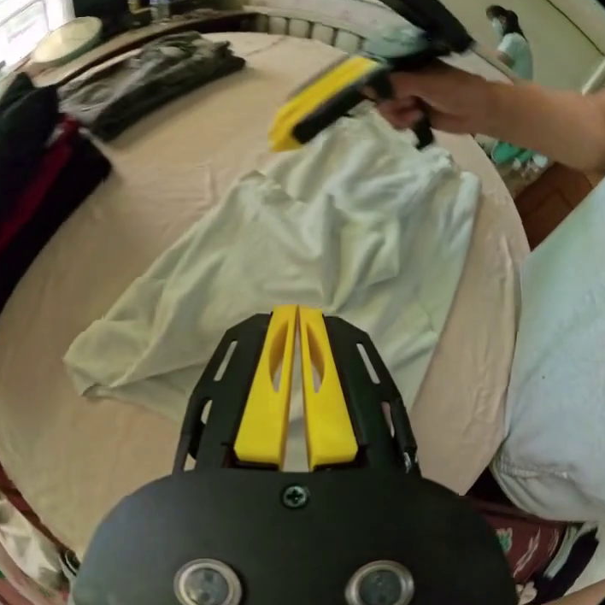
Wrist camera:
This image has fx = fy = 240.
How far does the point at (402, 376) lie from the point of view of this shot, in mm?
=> 227
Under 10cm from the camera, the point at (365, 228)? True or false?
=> false
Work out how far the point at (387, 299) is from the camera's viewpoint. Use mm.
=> 250
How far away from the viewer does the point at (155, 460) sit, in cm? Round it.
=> 16
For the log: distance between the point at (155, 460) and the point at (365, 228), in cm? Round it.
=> 33
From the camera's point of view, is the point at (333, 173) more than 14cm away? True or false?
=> true
